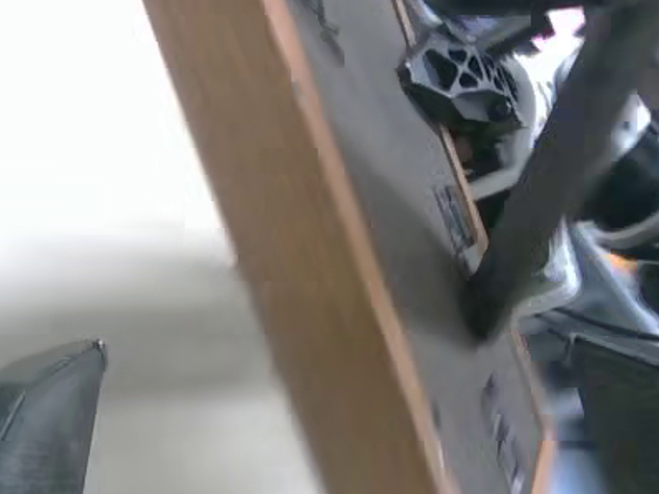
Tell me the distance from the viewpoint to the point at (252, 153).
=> Roughly 0.098 m.
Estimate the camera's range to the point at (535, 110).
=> Roughly 0.248 m.
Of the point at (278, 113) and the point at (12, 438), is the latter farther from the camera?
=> No.
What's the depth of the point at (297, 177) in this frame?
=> Roughly 0.097 m.
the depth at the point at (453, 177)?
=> Roughly 0.210 m.
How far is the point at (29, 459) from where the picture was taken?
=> Roughly 0.066 m.
